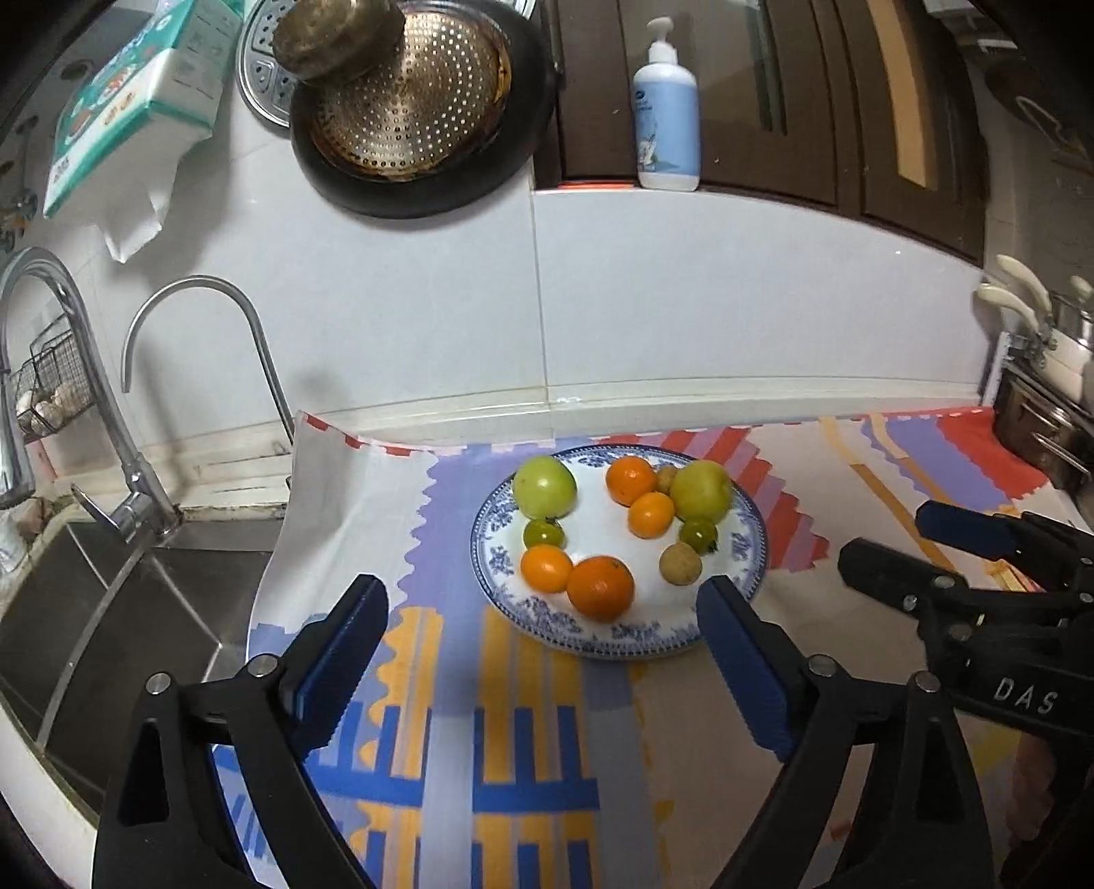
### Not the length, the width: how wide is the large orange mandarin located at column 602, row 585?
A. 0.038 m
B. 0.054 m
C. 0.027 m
A.

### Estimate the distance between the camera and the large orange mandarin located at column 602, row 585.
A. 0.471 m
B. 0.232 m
B.

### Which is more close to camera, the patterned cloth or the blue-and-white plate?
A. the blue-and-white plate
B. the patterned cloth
B.

